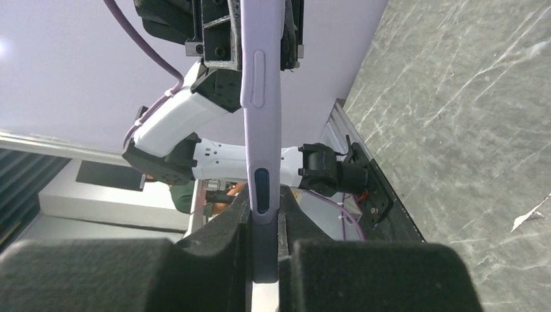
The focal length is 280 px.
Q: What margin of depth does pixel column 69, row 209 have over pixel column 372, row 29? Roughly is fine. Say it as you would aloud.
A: ninety-two inches
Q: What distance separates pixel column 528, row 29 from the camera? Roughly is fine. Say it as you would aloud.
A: twelve inches
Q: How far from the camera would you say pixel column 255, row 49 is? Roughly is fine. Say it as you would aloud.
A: three inches
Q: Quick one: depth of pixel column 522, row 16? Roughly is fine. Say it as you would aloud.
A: thirteen inches
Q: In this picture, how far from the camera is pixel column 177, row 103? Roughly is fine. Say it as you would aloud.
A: fourteen inches
